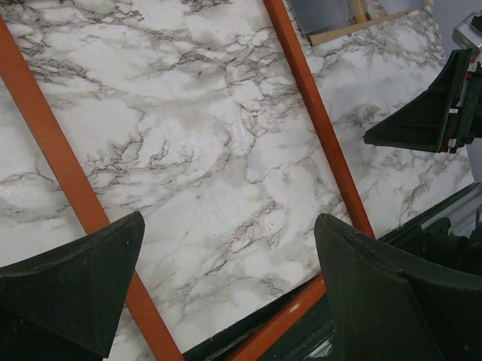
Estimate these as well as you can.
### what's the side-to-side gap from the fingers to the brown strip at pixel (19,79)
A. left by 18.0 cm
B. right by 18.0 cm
A. left by 18.0 cm

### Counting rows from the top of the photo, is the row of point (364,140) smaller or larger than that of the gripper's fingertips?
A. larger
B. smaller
B. smaller

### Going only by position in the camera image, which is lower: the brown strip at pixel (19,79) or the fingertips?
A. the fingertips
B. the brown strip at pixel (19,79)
A. the fingertips

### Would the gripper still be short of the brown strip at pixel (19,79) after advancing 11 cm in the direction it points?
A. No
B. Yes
B. Yes

